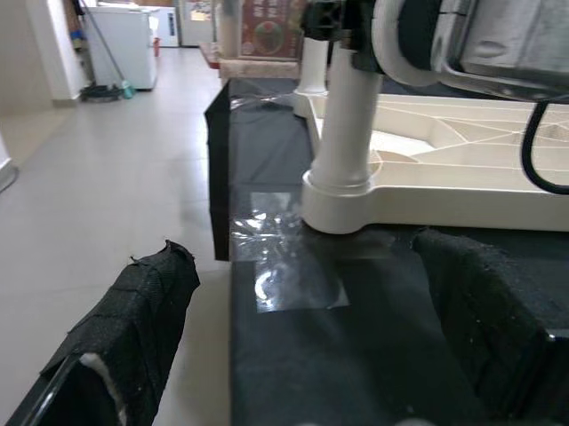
Along the camera's viewing axis, the black cloth near (356, 356) is 18.9cm out.
From the viewpoint of this photo, the spot at (248, 139) is 44.8cm away.
The photo places the spot at (393, 297) at a depth of 22.8cm.
